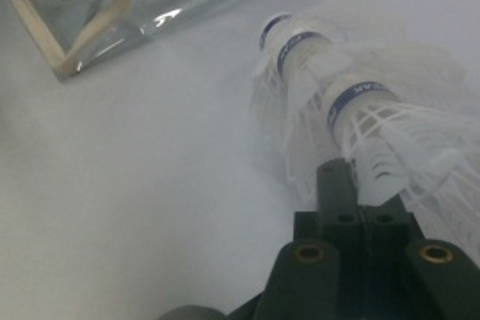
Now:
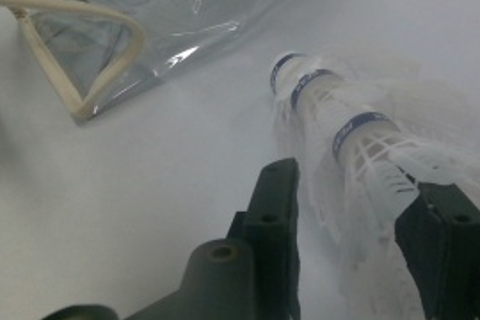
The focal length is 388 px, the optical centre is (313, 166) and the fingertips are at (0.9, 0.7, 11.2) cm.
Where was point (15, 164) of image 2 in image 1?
out of view
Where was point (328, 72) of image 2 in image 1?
[315, 34]
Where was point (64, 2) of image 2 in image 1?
out of view
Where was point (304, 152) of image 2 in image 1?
[290, 119]
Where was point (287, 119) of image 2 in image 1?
[273, 83]
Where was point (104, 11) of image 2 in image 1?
out of view
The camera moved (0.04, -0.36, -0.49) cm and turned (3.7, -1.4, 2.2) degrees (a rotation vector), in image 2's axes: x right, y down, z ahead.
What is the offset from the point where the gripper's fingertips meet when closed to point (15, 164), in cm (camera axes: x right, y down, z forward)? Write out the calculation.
Same point in image 1: out of view, so can't triangulate
Depth ≈ 22.5 cm
Right of the camera ≈ -17.5 cm
Down from the camera ≈ -0.1 cm
Offset = (right, down, depth) − fingertips = (-17.5, -0.1, 22.5) − (0.9, 0.7, 11.2) = (-18.4, -0.8, 11.3) cm
Would closing now pinch that exact spot? no
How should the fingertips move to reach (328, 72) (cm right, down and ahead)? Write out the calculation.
Same point in image 1: (315, 34)
Lens distortion: small
Without the rotation = (315, 34) rotated by (-3.7, 1.4, -2.2) degrees = (320, 61)
Parallax in y = 61 − 72 = -11 px
Pixels from centre = 61 − 166 = -105 px
Depth = (focal length × move down − pixels from centre × move ahead) / parallax = (388 × (-0.36) − (-105) × (-0.49)) / (-11) = (-139.68 − 51.45) / (-11) = -191.13 / (-11) = 17.4 cm
Right of the camera = (x − centre x) × depth / focal length = (328 − 313) × 17.4 / 388 = 0.7 cm
Down from the camera = (y − centre y) × depth / focal length = (72 − 166) × 17.4 / 388 = -4.2 cm
Offset = (right, down, depth) − fingertips = (0.7, -4.2, 17.4) − (0.9, 0.7, 11.2) = (-0.2, -4.9, 6.2) cm
Would closing now pinch that exact spot? no
